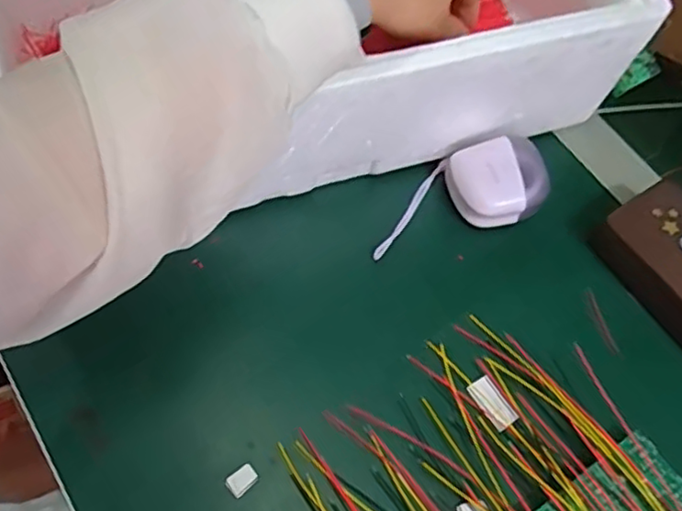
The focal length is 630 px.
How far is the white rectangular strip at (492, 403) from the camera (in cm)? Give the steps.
Edges: (474, 381), (510, 427)
Real span ≈ 3.4 cm
Span in pixels = √((510 − 474)² + (427 − 381)²) = 58 px
Distance = focal length × real span / span in pixels = 630 × 3.4 / 58 = 36.9 cm
